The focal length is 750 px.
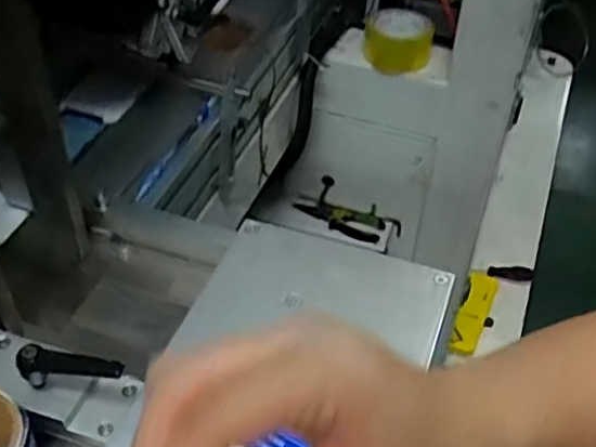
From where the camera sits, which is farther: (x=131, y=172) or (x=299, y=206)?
(x=299, y=206)

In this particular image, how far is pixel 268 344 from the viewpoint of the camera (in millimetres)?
222

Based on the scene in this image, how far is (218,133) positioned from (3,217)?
238mm

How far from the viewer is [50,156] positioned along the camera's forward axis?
0.60 metres

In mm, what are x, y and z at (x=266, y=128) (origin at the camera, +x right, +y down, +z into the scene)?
(-41, -124, 1000)

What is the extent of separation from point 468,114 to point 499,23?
165 mm

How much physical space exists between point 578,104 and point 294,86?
5.162 feet

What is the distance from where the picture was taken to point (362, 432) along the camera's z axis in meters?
0.22

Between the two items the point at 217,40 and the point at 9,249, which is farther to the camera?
the point at 217,40

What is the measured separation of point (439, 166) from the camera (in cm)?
113.6

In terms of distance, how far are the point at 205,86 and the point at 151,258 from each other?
23.5cm

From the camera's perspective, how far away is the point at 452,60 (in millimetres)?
1059

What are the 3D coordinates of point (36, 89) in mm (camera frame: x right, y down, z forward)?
(-188, -96, 562)

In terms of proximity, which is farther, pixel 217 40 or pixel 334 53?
pixel 334 53

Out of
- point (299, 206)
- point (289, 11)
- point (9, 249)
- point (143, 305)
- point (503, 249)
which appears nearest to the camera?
point (143, 305)

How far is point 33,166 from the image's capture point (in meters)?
0.62

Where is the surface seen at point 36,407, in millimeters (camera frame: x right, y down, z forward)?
(-170, 120, 490)

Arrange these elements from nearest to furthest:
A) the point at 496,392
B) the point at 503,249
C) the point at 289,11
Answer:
the point at 496,392
the point at 289,11
the point at 503,249

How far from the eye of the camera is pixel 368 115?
1140 mm

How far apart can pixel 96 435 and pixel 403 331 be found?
0.23 m

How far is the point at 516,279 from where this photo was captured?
5.357ft

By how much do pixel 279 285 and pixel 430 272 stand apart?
4.75 inches

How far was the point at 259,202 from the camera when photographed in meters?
1.19
